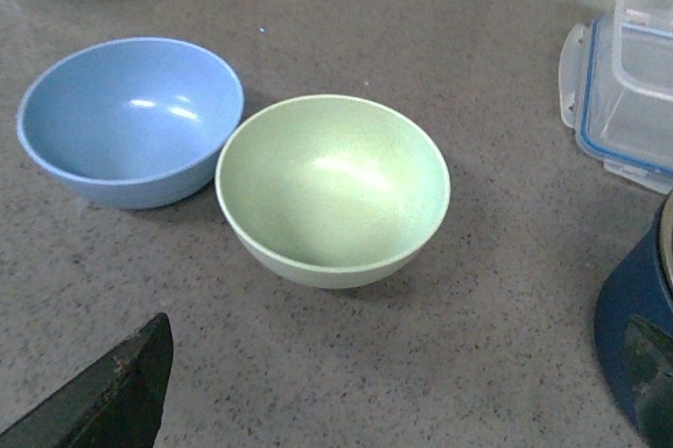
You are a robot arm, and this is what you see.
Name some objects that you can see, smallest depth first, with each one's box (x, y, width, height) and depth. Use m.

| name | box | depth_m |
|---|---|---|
| light green bowl | [216, 96, 234, 192] | 0.372 |
| blue bowl | [16, 37, 227, 172] | 0.386 |

